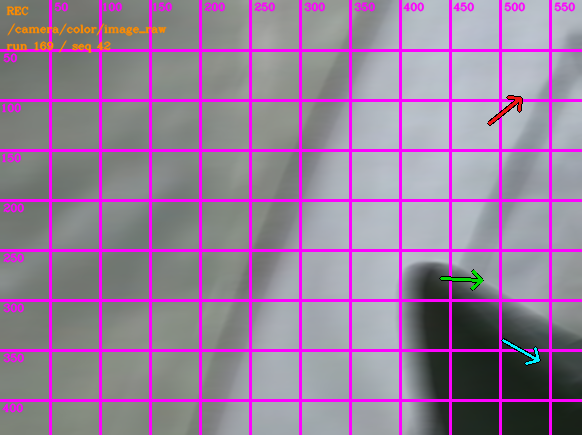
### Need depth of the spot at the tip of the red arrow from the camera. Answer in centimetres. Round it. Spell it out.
thirty-five centimetres

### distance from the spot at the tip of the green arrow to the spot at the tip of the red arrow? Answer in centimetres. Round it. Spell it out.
nine centimetres

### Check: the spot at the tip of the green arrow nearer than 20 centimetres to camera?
nope

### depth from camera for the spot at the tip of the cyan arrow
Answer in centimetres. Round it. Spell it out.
ten centimetres

